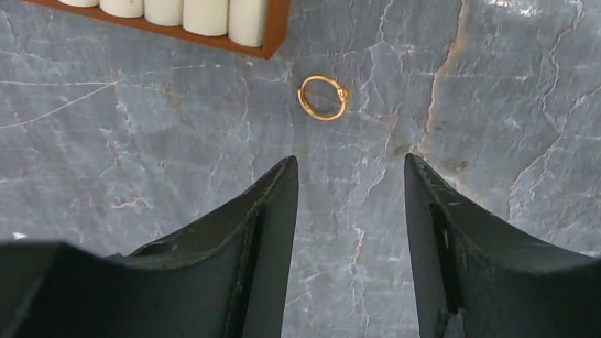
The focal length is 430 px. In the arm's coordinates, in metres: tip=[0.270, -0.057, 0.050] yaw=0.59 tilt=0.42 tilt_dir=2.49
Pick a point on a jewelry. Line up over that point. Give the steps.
Jewelry: pixel (342, 91)
Where the gripper would land: (365, 110)
Gap right in the image ≈ -0.009 m
Gap up in the image ≈ 0.011 m
Image right, in the arm's axes = (cos(yaw), sin(yaw)) = (cos(0.59), sin(0.59)) = (0.831, 0.556)
Image up, in the arm's axes = (-sin(yaw), cos(yaw)) = (-0.556, 0.831)
Move = gap right × image right + gap up × image up = -0.009 × (0.831, 0.556) + 0.011 × (-0.556, 0.831) = (-0.014, 0.004) m
Target = tip + move = (0.270, -0.057) + (-0.014, 0.004) = (0.256, -0.053) m
Length of the move = √((-0.014)² + 0.004²) = 0.015 m
Lined up before moving (within 0.02 m)? 0.015 < 0.02, so yes
